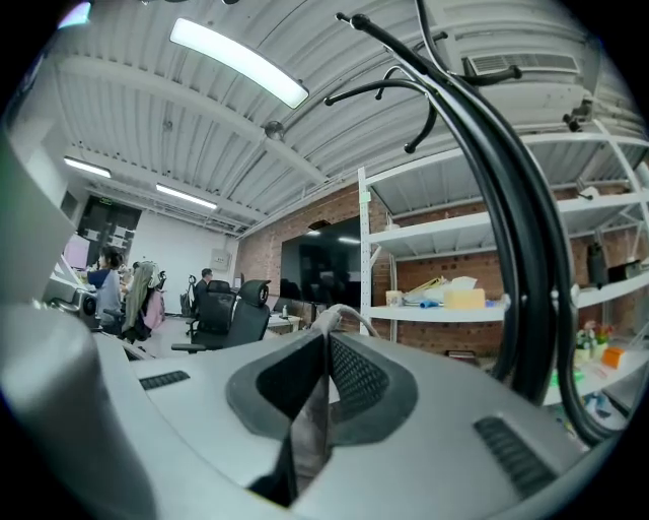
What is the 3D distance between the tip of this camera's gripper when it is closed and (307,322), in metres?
1.852

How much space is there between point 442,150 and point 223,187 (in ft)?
11.409

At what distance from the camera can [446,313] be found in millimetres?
534

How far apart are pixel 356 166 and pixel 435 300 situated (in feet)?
6.615

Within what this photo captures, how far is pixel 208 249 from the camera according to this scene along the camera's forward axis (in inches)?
151.16

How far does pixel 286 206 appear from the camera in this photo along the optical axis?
9.532 feet

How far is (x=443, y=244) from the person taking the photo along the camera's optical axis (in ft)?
2.886

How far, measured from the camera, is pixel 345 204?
192.2 centimetres

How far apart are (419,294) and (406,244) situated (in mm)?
324

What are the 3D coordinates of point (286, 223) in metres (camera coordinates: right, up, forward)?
(-0.722, 0.611, 2.755)

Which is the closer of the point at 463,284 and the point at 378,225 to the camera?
the point at 463,284

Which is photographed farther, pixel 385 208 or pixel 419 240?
pixel 385 208

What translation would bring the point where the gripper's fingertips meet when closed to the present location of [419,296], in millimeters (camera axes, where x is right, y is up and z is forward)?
(569, -182, 710)

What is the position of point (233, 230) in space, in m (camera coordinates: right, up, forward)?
(-2.771, 0.810, 4.189)

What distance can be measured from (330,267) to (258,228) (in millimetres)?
2822

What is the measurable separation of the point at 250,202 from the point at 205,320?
8.249 feet

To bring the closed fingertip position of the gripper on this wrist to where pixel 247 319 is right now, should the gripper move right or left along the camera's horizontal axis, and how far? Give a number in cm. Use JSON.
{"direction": "left", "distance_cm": 45.0}

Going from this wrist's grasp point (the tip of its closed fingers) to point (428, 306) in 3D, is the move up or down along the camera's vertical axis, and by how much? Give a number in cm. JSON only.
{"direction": "down", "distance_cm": 19.8}

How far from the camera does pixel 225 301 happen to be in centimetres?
185.5

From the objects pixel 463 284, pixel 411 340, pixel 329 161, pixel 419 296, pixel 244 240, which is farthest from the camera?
pixel 244 240

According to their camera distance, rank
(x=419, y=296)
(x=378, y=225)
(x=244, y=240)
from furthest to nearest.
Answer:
1. (x=244, y=240)
2. (x=378, y=225)
3. (x=419, y=296)

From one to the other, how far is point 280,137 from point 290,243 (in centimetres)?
111.8

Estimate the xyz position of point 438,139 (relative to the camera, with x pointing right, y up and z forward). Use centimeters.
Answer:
(111.1, 115.0, 107.2)

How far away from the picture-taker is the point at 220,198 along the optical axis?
2524 millimetres

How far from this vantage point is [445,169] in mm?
719

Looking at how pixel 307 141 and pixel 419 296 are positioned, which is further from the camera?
pixel 307 141

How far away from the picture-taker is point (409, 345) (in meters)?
1.098
